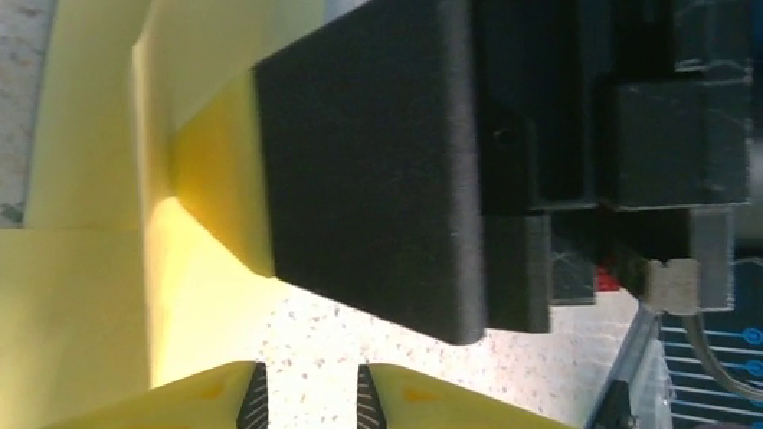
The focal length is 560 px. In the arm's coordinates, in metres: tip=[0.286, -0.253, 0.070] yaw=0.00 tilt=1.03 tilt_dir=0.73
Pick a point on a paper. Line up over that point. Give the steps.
Paper: pixel (89, 314)
Where the gripper would land: (113, 350)
Error right in the image: about -0.007 m
Error up in the image: about 0.009 m
Image right, in the arm's axes = (cos(yaw), sin(yaw)) = (cos(0.00), sin(0.00)) = (1.000, 0.000)
Image up, in the arm's axes = (-sin(yaw), cos(yaw)) = (0.000, 1.000)
Move = error right * image right + error up * image up = -0.007 * (1.000, 0.000) + 0.009 * (0.000, 1.000) = (-0.007, 0.009) m
Goal = tip + move = (0.286, -0.253) + (-0.007, 0.009) = (0.279, -0.244) m
Distance to move = sqrt((-0.007)^2 + 0.009^2) = 0.011 m
Lined up already (within 0.02 m)? 0.011 < 0.02, so yes
